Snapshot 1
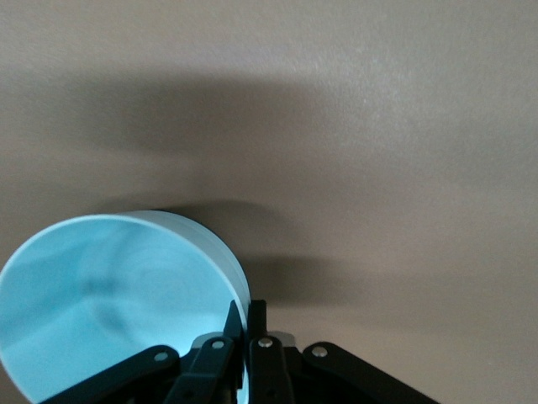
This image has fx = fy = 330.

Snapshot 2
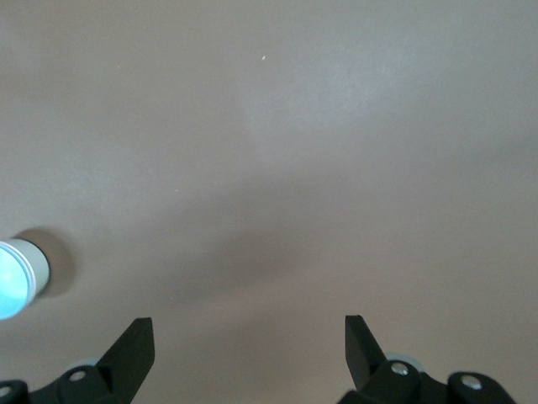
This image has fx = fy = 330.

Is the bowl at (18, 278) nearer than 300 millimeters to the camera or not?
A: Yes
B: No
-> B
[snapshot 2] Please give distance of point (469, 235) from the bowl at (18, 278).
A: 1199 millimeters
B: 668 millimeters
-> B
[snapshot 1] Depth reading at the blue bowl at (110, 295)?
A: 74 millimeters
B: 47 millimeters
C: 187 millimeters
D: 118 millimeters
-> C
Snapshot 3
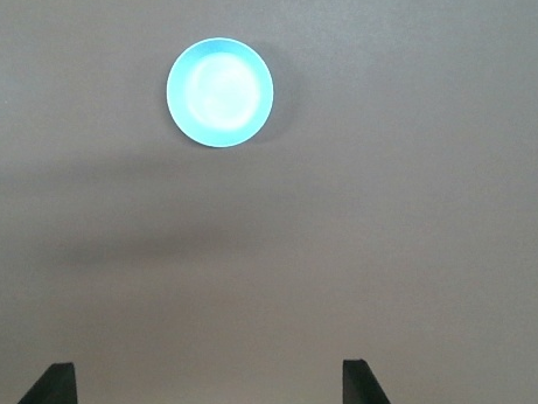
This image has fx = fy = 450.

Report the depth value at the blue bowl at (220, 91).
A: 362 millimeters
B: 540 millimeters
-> B
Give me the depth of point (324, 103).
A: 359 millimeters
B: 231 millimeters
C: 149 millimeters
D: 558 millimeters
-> D
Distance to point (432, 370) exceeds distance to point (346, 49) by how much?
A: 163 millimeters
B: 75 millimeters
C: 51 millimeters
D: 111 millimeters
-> D
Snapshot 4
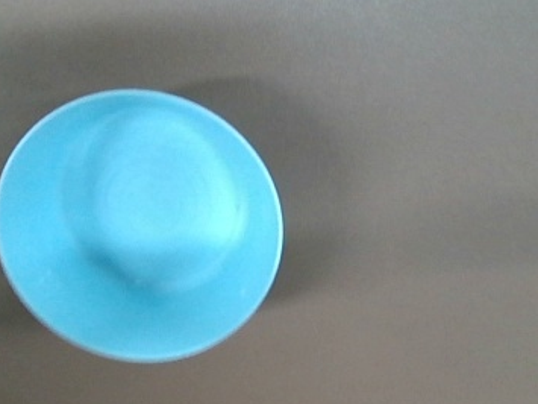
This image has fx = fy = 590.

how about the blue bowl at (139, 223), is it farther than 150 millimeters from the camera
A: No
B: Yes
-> B
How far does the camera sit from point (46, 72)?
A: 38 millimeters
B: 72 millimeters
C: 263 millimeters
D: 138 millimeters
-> C
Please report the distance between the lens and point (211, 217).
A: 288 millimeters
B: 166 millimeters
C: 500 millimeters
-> A
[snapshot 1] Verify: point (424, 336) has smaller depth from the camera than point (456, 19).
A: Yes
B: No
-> B
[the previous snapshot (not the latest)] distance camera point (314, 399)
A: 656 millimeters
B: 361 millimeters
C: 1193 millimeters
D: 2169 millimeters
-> A
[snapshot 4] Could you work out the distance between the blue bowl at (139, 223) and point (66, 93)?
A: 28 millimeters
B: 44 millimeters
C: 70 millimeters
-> C
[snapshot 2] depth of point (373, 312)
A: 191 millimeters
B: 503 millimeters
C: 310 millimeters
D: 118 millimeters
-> B
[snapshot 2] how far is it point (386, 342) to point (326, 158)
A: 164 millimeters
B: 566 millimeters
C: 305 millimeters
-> C
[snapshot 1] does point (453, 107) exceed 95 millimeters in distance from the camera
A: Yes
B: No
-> A
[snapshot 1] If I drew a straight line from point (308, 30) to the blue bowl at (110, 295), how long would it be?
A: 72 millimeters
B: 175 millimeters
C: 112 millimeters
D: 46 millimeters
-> B
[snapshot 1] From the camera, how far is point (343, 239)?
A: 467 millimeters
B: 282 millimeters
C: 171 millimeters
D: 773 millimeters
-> C
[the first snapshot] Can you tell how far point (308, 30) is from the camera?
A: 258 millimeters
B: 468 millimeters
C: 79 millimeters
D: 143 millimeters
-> D
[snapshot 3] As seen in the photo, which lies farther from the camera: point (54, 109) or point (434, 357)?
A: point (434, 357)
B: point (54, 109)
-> A
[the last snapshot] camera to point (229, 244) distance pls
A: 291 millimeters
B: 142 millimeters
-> A
